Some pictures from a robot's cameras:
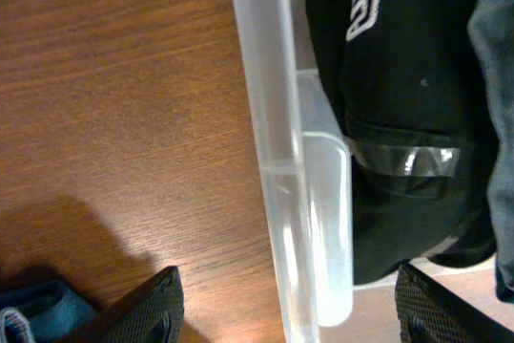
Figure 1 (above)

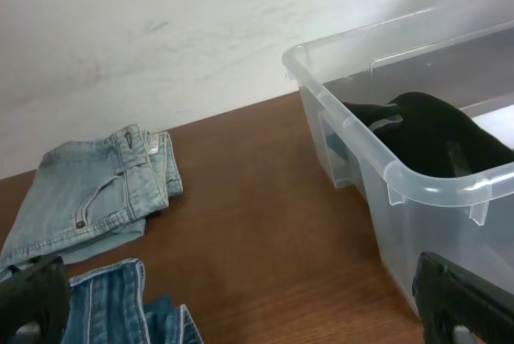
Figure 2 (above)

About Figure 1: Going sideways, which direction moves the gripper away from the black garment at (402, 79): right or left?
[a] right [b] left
[b] left
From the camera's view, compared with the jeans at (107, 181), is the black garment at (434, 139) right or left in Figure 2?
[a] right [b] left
[a] right
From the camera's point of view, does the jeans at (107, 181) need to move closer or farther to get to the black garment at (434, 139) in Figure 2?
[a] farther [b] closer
[b] closer
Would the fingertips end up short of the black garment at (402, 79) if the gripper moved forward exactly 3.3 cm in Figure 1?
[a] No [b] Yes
[b] Yes
